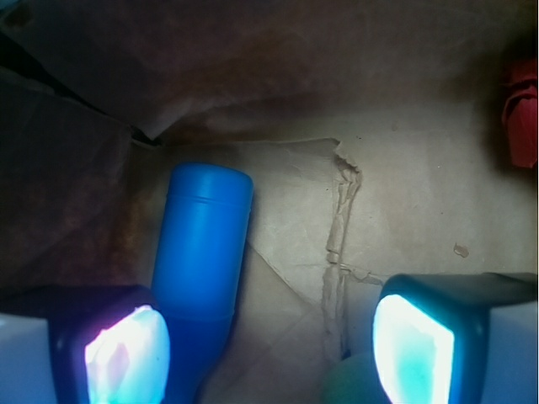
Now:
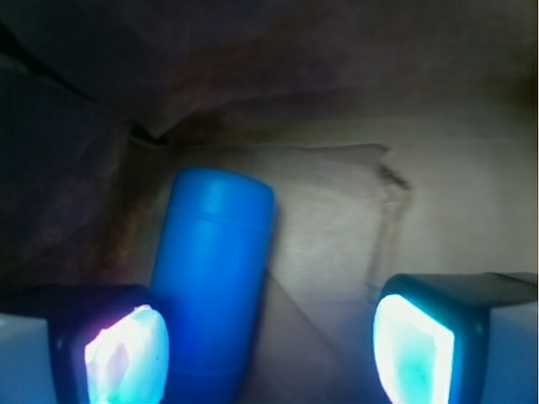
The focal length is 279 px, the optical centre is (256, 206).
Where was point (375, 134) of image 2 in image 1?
[332, 130]
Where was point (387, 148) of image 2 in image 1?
[340, 141]
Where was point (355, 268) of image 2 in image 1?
[318, 237]
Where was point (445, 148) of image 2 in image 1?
[387, 139]
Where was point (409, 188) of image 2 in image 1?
[359, 172]
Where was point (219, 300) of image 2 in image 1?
[210, 263]
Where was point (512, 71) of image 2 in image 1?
[441, 72]
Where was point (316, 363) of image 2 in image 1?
[290, 314]
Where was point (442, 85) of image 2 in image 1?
[384, 88]
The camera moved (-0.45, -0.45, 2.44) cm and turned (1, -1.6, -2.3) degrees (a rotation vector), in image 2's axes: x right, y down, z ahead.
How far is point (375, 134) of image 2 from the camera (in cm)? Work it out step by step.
Match in image 1: (332, 130)
Lens distortion: small
With the camera's turn undone = (332, 130) rotated by (-1, 1.6, 2.3) degrees = (343, 138)
Shift in x = 343 − 375 = -32 px
Pixels from centre = 343 − 256 = 87 px
Depth = (focal length × move right − pixels from centre × move ahead) / shift = (279 × (-0.45) − 87 × 2.44) / (-32) = (-125.55 − 212.28) / (-32) = -337.83 / (-32) = 10.6 cm
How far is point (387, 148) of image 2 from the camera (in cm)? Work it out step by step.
Match in image 1: (340, 141)
Lens distortion: small
With the camera's turn undone = (340, 141) rotated by (-1, 1.6, 2.3) degrees = (351, 149)
Shift in x = 351 − 387 = -36 px
Pixels from centre = 351 − 256 = 95 px
Depth = (focal length × move right − pixels from centre × move ahead) / shift = (279 × (-0.45) − 95 × 2.44) / (-36) = (-125.55 − 231.8) / (-36) = -357.35 / (-36) = 9.9 cm
